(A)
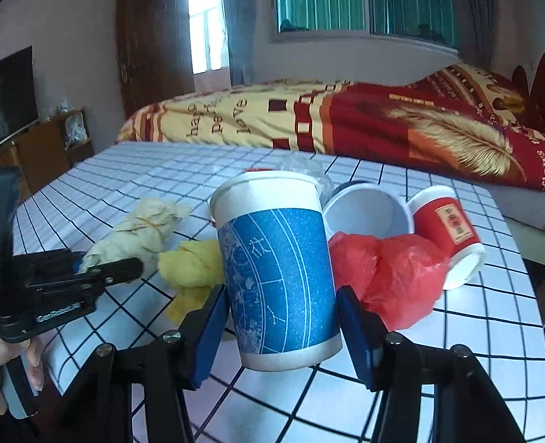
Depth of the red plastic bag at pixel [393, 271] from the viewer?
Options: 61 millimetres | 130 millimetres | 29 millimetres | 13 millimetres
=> 130 millimetres
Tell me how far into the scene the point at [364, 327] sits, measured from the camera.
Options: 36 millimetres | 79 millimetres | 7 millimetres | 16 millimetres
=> 79 millimetres
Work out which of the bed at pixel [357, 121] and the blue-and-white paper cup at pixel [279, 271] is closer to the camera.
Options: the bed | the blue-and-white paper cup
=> the blue-and-white paper cup
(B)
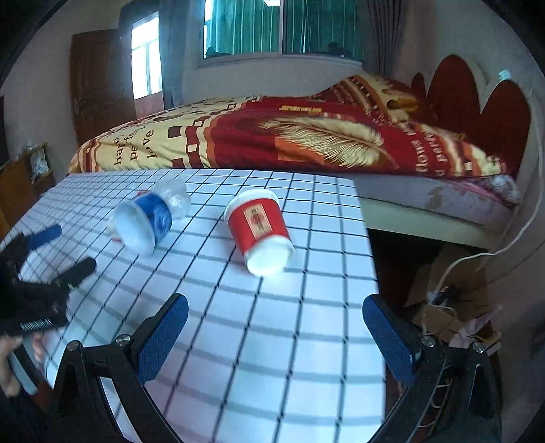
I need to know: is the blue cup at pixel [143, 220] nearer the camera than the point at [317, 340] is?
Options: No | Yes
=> No
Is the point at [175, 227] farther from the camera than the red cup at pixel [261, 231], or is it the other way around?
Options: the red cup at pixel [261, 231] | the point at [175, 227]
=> the point at [175, 227]
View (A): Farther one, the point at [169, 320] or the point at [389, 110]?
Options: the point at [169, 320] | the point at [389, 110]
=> the point at [389, 110]
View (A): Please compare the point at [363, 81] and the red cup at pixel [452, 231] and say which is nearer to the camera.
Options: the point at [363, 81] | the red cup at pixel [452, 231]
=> the red cup at pixel [452, 231]
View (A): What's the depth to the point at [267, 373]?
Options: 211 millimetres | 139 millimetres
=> 139 millimetres
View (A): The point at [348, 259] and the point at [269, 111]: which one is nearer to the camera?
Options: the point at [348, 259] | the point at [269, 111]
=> the point at [348, 259]
